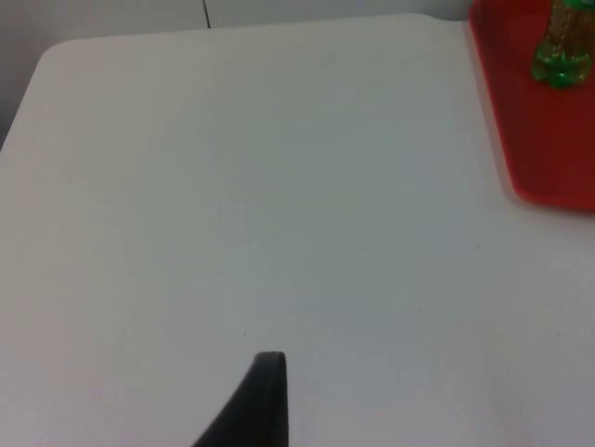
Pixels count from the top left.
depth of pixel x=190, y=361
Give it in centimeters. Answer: Roughly 43.5 centimeters.
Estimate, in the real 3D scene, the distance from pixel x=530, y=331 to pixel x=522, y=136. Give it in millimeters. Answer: Roughly 225 millimeters.
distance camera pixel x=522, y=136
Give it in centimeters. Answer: Roughly 57.6 centimeters.
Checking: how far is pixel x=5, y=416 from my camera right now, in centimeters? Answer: Roughly 41.5 centimeters.
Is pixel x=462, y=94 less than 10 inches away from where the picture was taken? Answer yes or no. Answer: No.
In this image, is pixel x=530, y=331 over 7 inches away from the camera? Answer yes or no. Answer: Yes.
